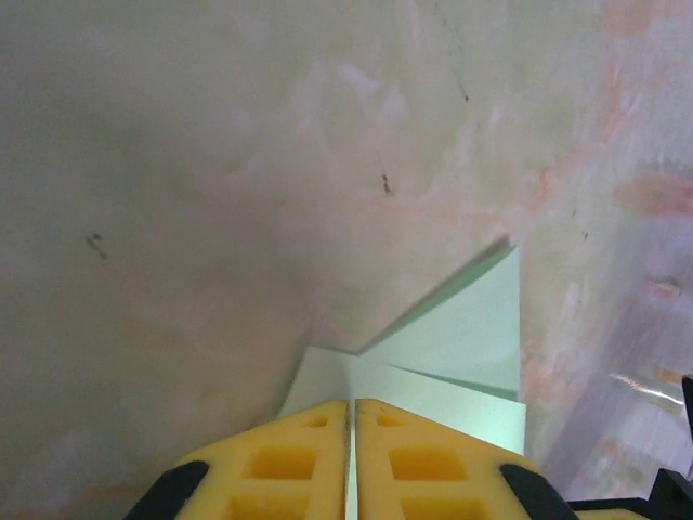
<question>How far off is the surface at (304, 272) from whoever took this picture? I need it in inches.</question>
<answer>3.1 inches</answer>
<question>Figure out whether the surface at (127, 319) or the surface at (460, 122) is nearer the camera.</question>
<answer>the surface at (127, 319)</answer>
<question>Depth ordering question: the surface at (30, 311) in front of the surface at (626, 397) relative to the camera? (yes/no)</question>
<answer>yes</answer>
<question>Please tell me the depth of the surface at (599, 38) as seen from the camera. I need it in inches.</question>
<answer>5.1 inches</answer>
